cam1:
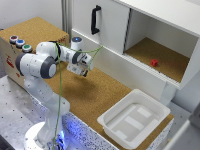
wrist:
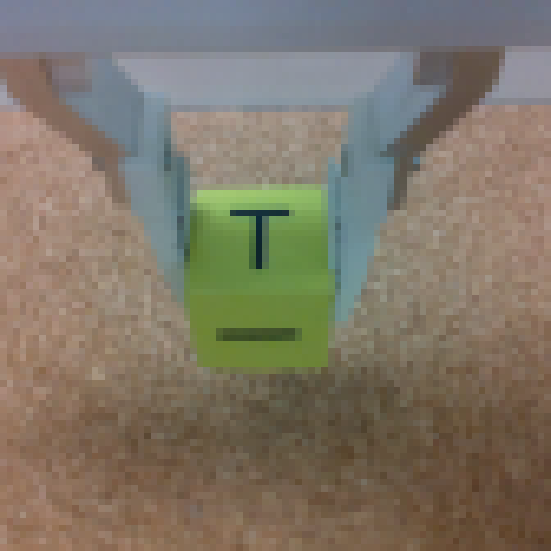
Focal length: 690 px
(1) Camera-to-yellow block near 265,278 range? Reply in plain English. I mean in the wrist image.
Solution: The depth of the yellow block near 265,278 is 0.175 m.
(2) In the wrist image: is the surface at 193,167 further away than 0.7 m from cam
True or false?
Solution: False
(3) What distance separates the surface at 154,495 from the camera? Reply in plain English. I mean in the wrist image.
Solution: Judging by eye, the surface at 154,495 is 0.210 m from the camera.
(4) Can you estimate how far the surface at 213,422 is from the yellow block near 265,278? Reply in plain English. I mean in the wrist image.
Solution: The 3D distance between the yellow block near 265,278 and the surface at 213,422 comes to 0.072 m.
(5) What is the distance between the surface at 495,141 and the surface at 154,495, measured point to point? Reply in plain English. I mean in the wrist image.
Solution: Straight-line distance, the surface at 495,141 to the surface at 154,495: 0.224 m.
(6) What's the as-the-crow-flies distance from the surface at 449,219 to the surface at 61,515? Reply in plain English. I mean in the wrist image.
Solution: From the surface at 449,219 to the surface at 61,515 it is 0.186 m.
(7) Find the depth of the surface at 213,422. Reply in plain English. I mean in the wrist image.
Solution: In camera coordinates, the surface at 213,422 has a depth of 0.226 m.
